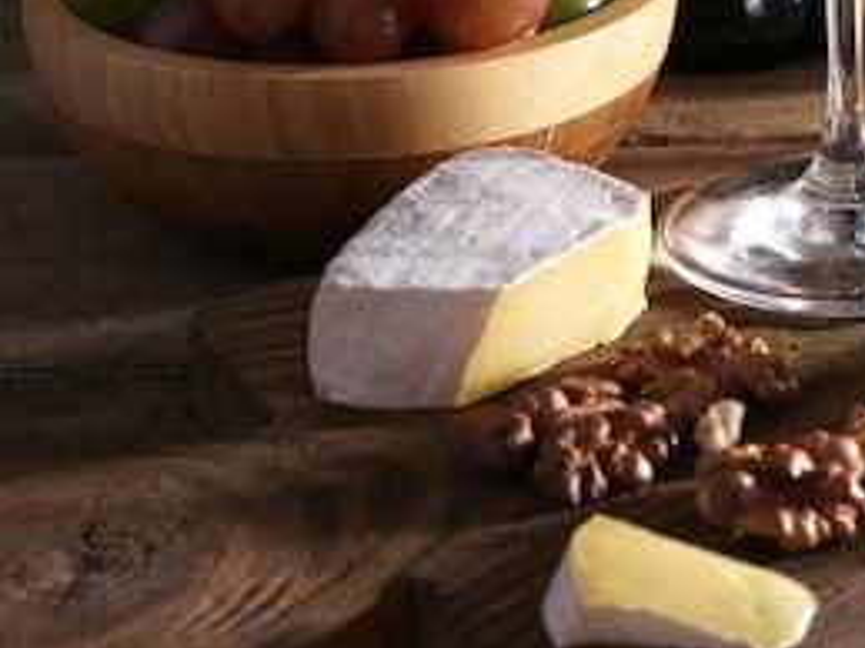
How far off is the wooden bowl near x=335, y=115 from the spot at x=783, y=369? Roughly is fine. Answer: I'd say 5 in.
Are the camera and the wooden bowl near x=335, y=115 separated by more than 20 in? Answer: Yes
Quick one: depth of the cheese slice near x=479, y=282? Roughly is fine. Answer: The depth is 31 in.
